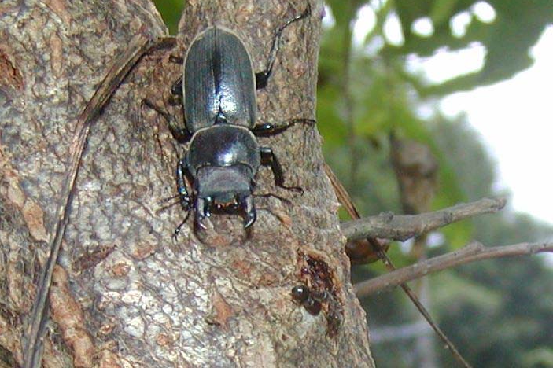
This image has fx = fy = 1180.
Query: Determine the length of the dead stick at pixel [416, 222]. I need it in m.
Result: 0.039 m
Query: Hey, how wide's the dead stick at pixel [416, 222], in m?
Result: 0.005 m
